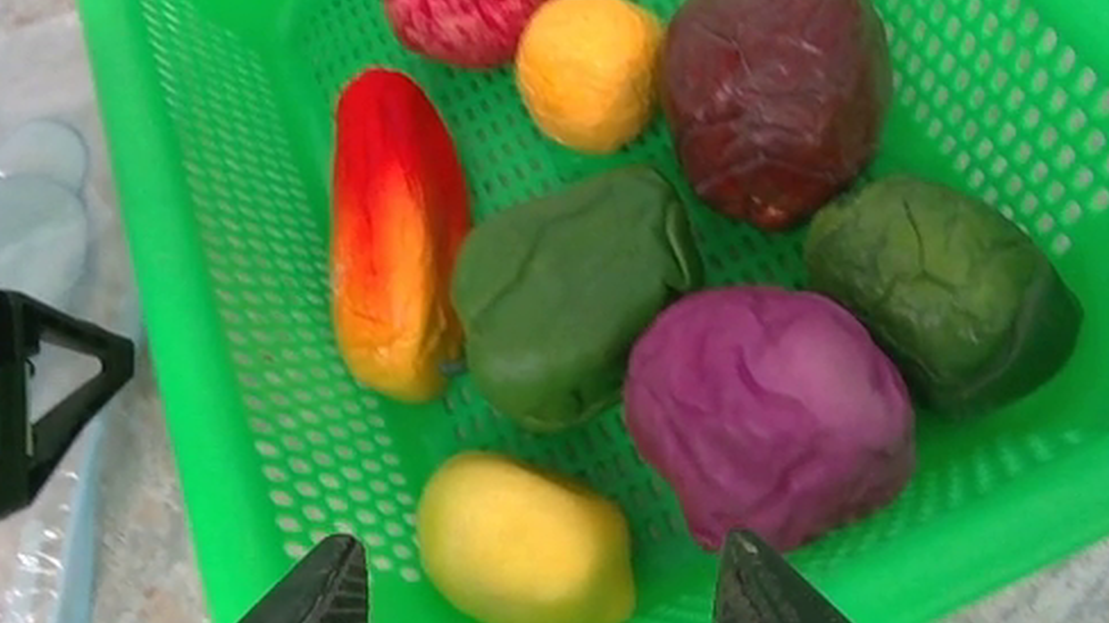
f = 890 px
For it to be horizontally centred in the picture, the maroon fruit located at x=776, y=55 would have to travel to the left.
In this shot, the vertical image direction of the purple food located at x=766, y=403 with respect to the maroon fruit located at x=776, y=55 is down.
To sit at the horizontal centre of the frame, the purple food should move left.
